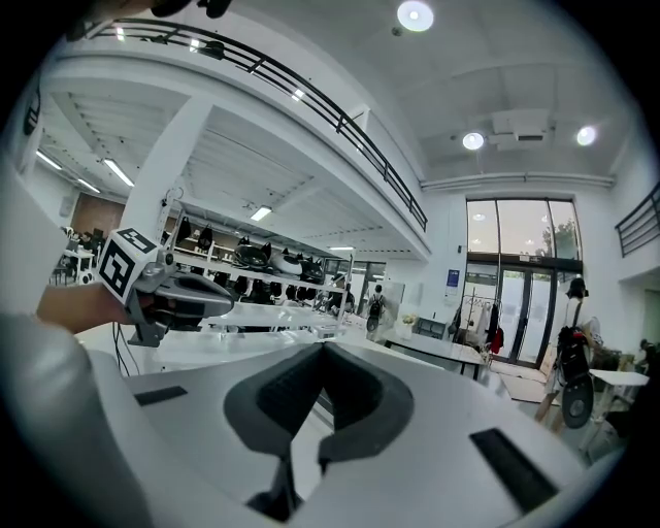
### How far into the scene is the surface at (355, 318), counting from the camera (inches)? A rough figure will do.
198

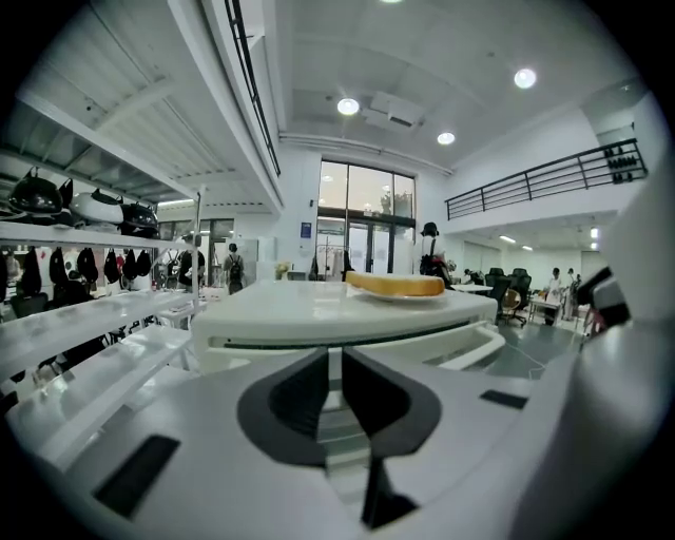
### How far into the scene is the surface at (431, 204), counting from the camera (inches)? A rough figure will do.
198

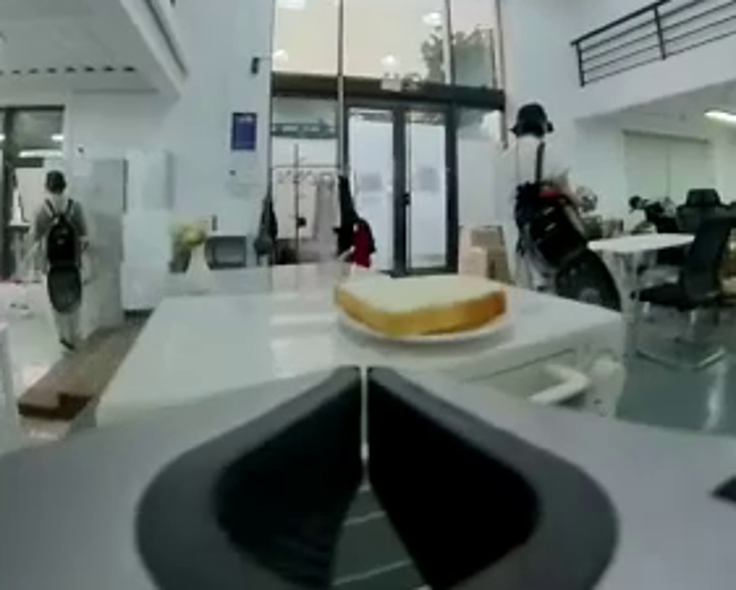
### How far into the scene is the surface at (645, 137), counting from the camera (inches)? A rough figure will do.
227

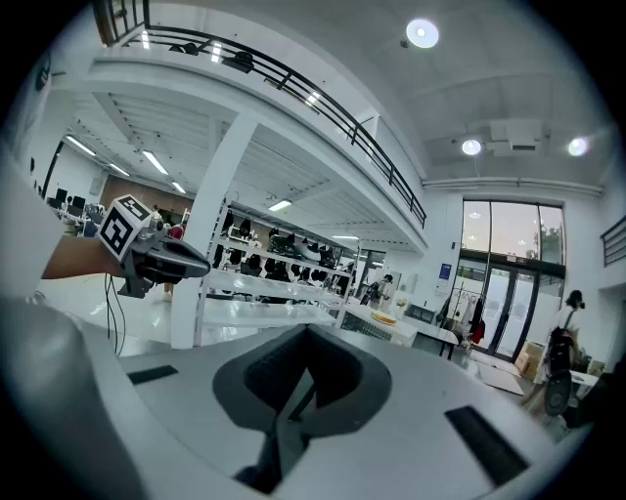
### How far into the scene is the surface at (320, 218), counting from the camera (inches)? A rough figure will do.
179

